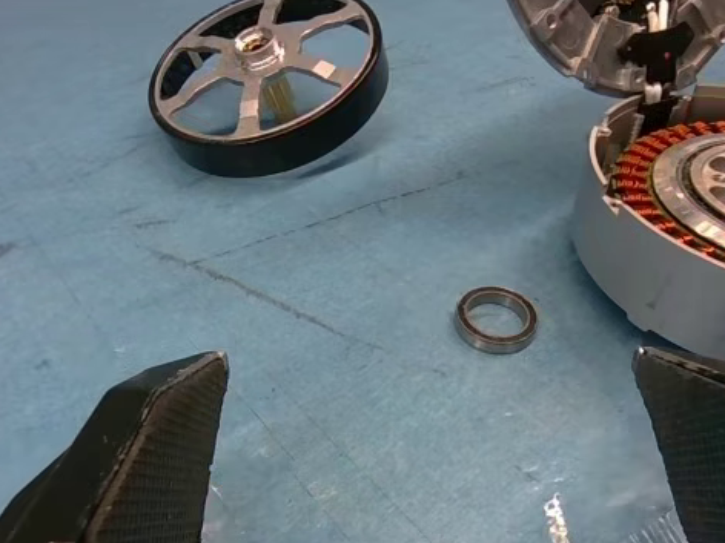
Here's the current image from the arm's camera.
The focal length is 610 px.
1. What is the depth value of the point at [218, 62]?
221 millimeters
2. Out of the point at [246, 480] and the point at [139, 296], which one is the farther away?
The point at [139, 296]
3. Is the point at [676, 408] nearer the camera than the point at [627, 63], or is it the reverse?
The point at [676, 408]
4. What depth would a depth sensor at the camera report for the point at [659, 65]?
165 millimeters
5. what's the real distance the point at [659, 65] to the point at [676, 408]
117 millimeters
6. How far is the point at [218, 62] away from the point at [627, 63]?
137 millimeters
